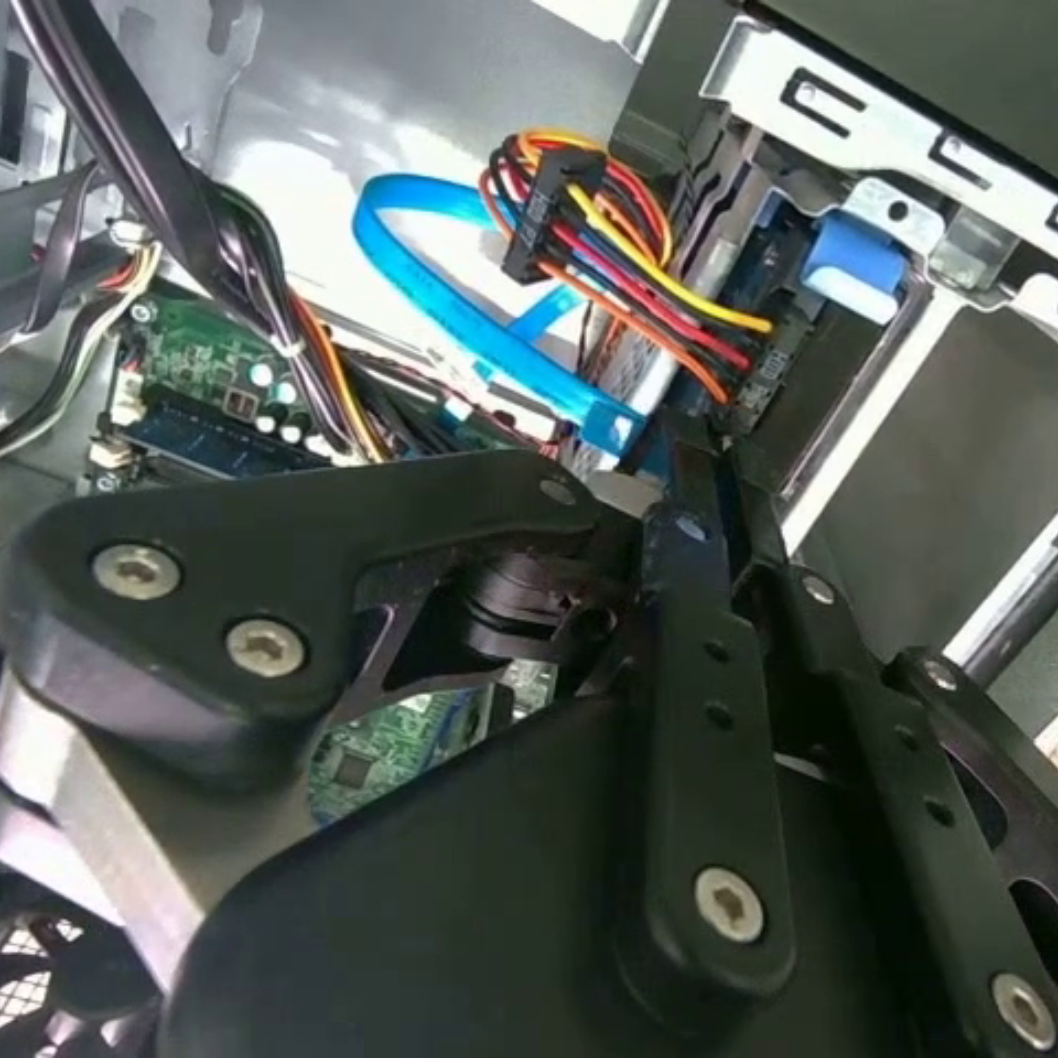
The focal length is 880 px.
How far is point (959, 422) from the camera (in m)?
0.245
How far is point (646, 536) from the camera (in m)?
0.113
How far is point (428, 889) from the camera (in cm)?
6.1
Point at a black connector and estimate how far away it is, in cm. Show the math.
Pixel: (565, 166)
Endpoints: (527, 283), (581, 148)
Size in the image = sqrt((581 - 527)^2 + (283 - 148)^2) = 145 px
True size ≈ 2.5 cm
Distance = focal length * true size / size in the image = 880 * 2.5 / 145 = 15.2 cm
